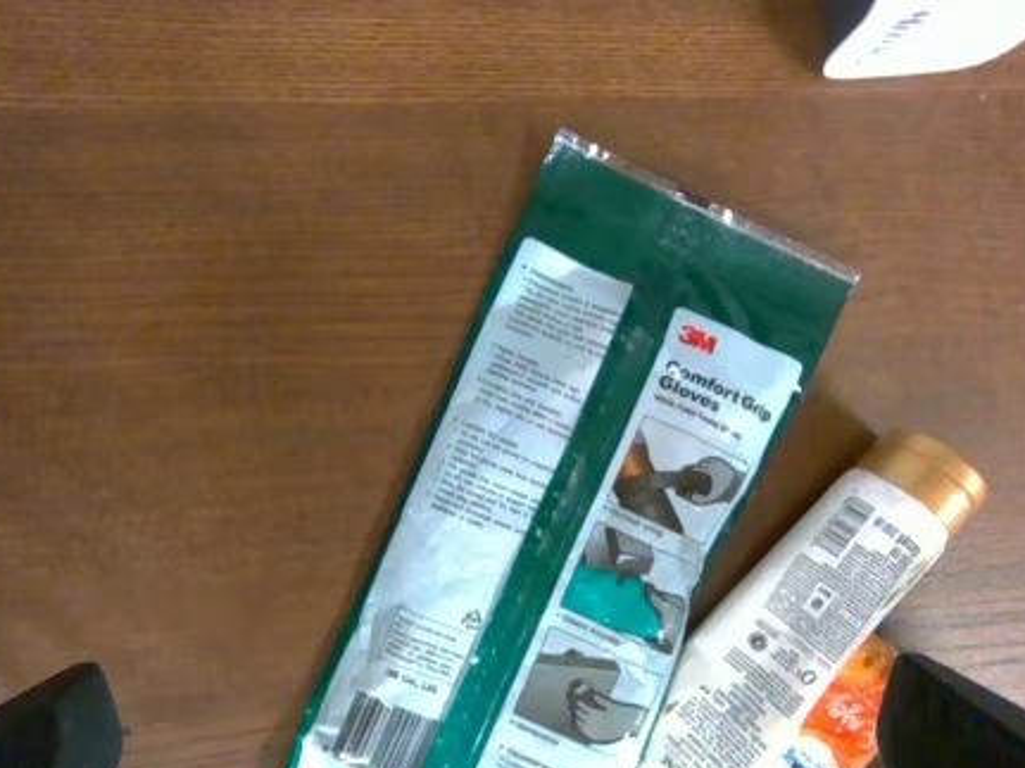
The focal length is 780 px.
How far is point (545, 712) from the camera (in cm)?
31.6
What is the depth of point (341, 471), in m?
0.320
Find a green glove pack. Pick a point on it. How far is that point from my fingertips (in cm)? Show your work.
Where the fingertips would meet: pixel (496, 701), depth ≈ 9.5 cm
Green glove pack: pixel (571, 476), depth ≈ 31.6 cm
Forward = object depth − fingertip depth = 31.6 − 9.5 = 22.1 cm
Right of the fingertips ≈ 2.9 cm
Down from the fingertips ≈ -1.4 cm
Total distance = √(forward² + right² + down²) = √(22.1² + 2.9² + (-1.4)²) = 22.3 cm
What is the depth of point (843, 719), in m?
0.339
